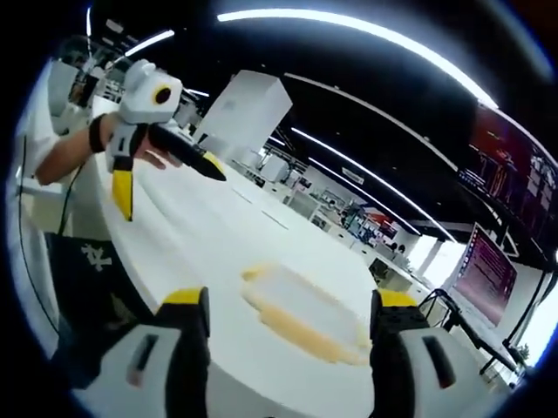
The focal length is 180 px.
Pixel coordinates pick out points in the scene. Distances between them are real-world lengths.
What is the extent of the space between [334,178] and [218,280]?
4.69 metres

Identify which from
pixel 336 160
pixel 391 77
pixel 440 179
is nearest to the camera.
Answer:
pixel 391 77

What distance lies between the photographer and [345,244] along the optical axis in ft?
7.93

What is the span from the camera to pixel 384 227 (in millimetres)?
4386

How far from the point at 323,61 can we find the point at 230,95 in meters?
2.02

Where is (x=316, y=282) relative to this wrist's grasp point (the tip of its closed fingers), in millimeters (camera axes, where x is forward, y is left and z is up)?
(262, -50, -105)

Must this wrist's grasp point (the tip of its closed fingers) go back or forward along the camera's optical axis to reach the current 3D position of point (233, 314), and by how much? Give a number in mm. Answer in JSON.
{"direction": "forward", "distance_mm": 47}

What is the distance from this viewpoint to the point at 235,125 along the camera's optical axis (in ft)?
9.94

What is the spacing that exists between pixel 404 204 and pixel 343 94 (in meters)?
3.37

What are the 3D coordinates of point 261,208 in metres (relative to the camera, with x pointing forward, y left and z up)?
(0.747, 0.112, 0.012)

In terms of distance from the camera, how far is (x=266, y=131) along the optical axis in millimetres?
3698

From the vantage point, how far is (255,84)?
3.00 metres

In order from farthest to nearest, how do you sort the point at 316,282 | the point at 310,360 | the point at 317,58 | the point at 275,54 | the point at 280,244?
the point at 275,54, the point at 317,58, the point at 280,244, the point at 316,282, the point at 310,360

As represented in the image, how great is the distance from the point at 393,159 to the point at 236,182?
12.355ft

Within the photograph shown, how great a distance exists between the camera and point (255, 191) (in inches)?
43.31

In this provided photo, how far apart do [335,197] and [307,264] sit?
4334mm

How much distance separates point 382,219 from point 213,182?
15.281ft

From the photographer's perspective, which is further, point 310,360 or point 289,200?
point 289,200

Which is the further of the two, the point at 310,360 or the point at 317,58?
the point at 317,58

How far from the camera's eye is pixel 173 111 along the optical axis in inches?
7.26

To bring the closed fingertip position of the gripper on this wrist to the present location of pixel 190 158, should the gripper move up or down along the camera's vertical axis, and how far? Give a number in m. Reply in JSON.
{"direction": "up", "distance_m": 0.128}

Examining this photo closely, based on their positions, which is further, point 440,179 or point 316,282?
point 440,179

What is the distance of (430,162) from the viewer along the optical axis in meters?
2.62

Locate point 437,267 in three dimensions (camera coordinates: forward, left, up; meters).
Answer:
(3.632, -4.065, -1.544)

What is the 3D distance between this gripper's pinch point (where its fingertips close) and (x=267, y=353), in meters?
0.10

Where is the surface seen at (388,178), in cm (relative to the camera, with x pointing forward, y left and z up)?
(432.6, -264.8, 86.5)

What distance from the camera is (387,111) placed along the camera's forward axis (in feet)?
7.77
